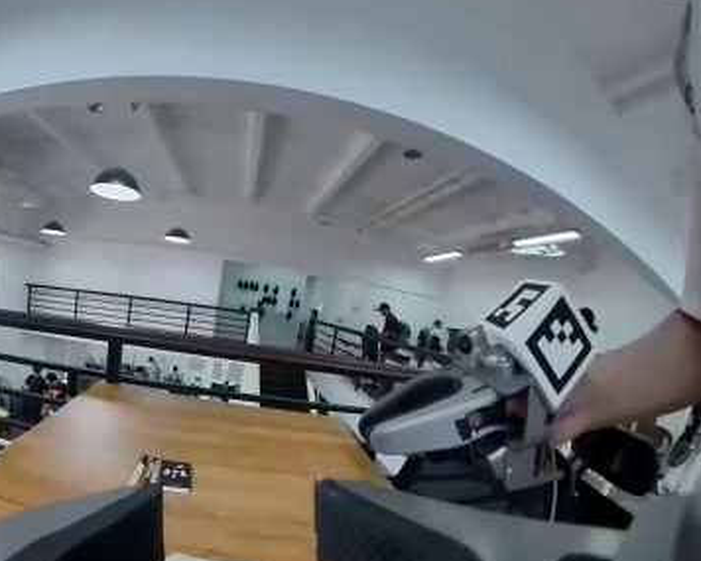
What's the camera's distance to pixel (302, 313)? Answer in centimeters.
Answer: 699.2
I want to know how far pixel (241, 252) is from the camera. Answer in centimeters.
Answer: 640.5
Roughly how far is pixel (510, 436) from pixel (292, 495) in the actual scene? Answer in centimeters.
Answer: 55.4
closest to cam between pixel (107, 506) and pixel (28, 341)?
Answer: pixel (107, 506)
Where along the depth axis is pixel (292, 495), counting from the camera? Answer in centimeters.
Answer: 56.2
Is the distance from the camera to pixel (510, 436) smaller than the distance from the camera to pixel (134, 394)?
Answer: Yes.
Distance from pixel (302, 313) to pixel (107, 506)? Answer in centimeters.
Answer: 706.3
